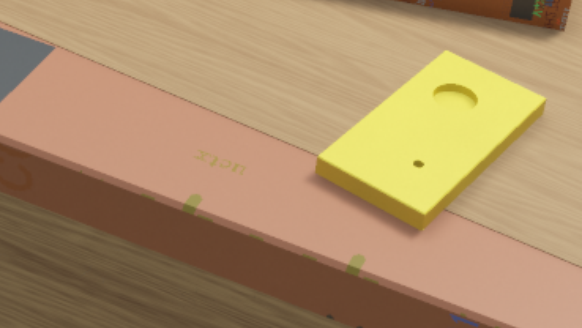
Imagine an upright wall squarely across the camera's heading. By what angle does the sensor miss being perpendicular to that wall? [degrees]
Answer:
50
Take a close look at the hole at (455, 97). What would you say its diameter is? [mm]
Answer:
19
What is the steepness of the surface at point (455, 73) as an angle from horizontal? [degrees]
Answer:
0
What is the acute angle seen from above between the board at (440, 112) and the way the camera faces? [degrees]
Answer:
31
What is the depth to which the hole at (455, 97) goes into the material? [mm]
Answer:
4
